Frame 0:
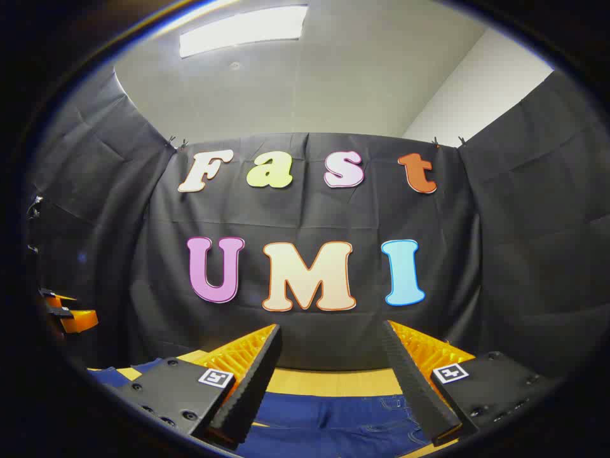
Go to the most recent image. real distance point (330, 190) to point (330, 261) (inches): 12.7
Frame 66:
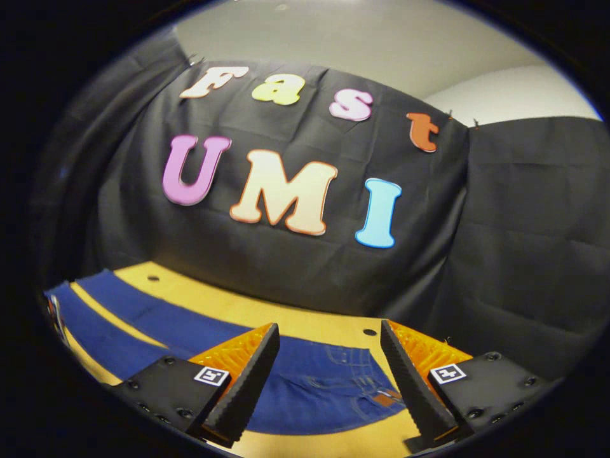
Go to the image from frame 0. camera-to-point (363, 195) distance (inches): 30.6
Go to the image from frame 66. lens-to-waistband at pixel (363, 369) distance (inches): 15.4
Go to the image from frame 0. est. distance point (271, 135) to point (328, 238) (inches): 27.6
